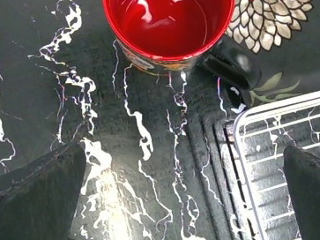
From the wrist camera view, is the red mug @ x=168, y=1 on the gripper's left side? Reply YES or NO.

YES.

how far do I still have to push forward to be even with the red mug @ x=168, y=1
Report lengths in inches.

Approximately 9.5in.

